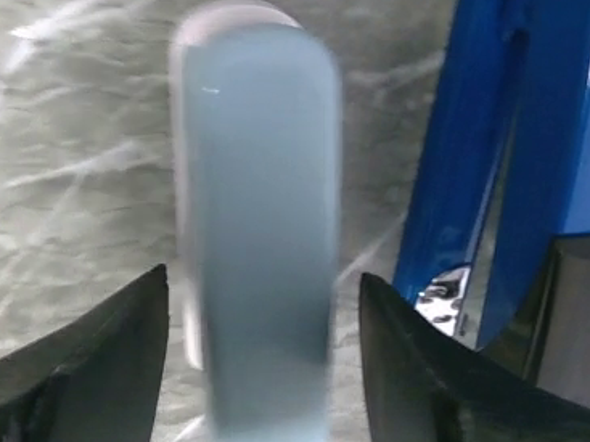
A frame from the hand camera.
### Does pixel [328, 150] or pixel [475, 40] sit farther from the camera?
Pixel [475, 40]

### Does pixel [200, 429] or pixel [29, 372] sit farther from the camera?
Pixel [200, 429]

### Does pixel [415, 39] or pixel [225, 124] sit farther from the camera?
Pixel [415, 39]

